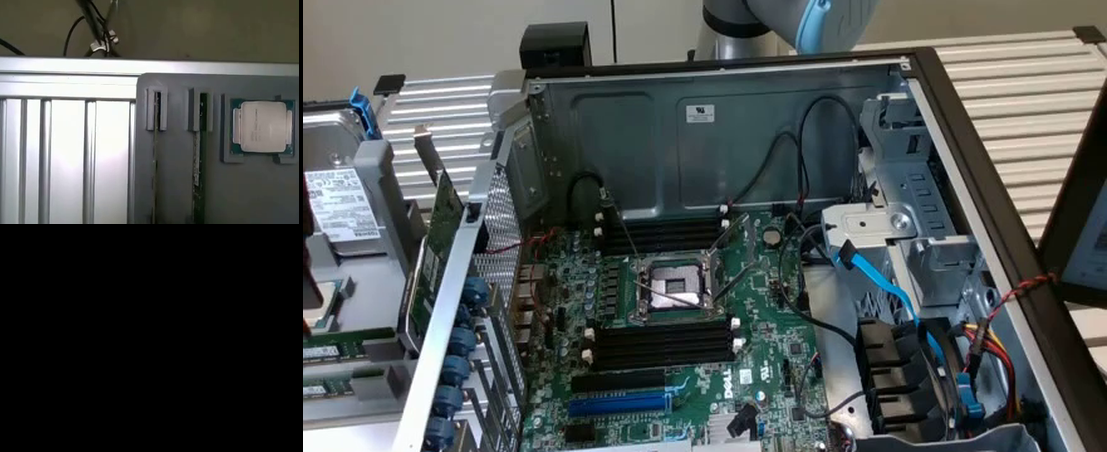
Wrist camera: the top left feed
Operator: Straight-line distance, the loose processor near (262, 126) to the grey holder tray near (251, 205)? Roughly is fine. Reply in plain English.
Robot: The distance separating the loose processor near (262, 126) and the grey holder tray near (251, 205) is roughly 0.07m.
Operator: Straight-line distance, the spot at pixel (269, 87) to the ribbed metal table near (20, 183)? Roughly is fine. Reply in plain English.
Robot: The distance separating the spot at pixel (269, 87) and the ribbed metal table near (20, 183) is roughly 0.23m.
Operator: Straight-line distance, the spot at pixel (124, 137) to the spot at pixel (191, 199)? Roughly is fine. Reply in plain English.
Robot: The distance separating the spot at pixel (124, 137) and the spot at pixel (191, 199) is roughly 0.08m.
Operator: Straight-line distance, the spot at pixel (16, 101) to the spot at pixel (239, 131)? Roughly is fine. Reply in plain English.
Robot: The distance separating the spot at pixel (16, 101) and the spot at pixel (239, 131) is roughly 0.19m.
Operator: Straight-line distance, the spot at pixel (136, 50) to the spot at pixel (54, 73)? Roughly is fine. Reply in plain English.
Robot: The distance separating the spot at pixel (136, 50) and the spot at pixel (54, 73) is roughly 0.90m.
